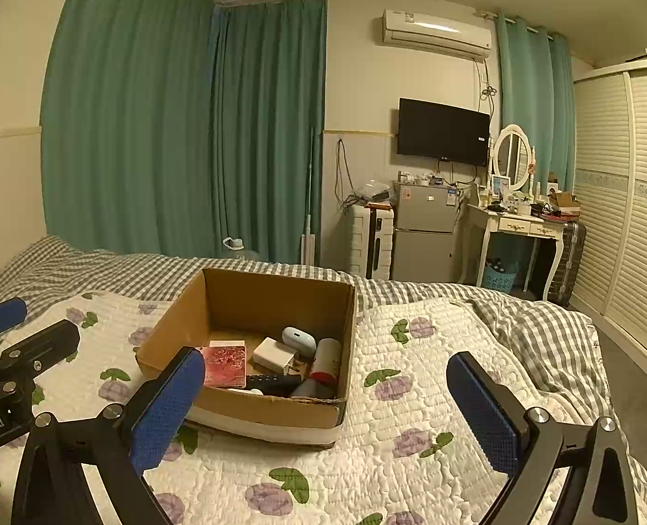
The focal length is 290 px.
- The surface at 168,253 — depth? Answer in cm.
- about 170.1 cm
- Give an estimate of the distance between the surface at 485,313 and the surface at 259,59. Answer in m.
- about 2.455 m
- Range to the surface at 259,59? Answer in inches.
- about 76.0 in
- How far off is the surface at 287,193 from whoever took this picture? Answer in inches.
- about 89.4 in
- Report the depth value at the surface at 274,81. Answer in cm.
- about 198.2 cm
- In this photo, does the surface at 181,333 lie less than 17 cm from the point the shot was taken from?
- no
